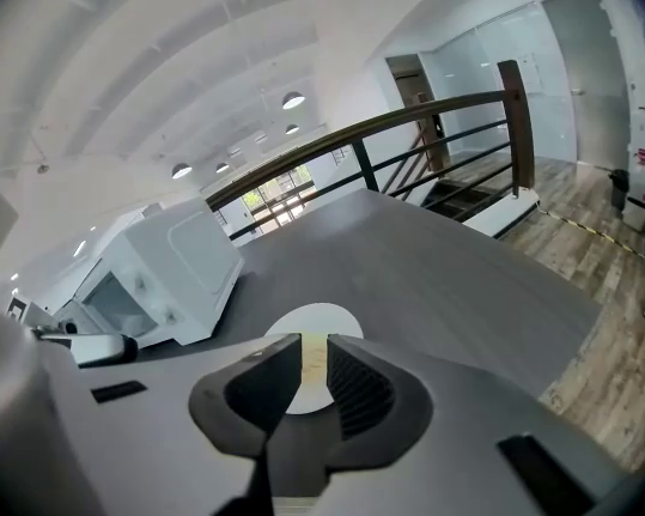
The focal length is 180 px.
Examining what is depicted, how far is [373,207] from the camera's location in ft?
1.79

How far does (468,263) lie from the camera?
232mm

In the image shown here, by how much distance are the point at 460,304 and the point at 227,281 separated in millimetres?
484

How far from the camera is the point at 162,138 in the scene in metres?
3.21

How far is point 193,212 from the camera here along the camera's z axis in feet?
1.29

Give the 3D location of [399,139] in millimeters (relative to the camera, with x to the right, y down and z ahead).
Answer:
(1104, -1667, 2181)

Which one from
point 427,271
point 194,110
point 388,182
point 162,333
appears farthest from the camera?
point 194,110

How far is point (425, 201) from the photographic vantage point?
235.6 cm

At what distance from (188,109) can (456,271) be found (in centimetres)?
569.4

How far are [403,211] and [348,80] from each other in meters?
4.69

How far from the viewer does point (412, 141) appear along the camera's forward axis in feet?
7.25

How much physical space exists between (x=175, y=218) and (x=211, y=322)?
23.7 cm

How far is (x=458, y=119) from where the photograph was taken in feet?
8.62

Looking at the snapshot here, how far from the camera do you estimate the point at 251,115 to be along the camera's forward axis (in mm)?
4508

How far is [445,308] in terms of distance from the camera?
201 millimetres

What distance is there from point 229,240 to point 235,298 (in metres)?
0.20

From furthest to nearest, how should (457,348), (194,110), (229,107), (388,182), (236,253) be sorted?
(229,107) → (194,110) → (388,182) → (236,253) → (457,348)

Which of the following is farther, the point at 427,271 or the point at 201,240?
the point at 201,240

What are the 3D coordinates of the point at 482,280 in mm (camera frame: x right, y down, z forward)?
(216, 33, 201)

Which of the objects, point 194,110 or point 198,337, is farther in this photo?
point 194,110

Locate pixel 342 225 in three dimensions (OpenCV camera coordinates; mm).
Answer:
(61, -96, 532)

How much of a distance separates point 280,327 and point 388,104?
4124 mm

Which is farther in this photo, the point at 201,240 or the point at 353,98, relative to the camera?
the point at 353,98
